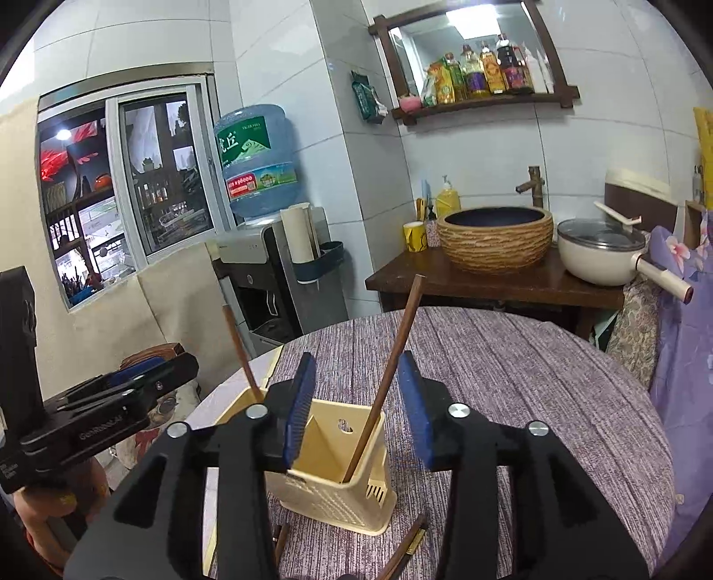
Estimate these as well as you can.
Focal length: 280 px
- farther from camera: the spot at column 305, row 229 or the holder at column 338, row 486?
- the spot at column 305, row 229
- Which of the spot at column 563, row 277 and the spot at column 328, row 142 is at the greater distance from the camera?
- the spot at column 328, row 142
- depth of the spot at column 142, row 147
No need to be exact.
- 70 cm
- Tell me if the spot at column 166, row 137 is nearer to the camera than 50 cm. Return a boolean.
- false
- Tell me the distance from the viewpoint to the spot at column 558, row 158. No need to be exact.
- 71 cm
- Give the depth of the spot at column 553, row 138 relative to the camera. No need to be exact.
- 69 cm
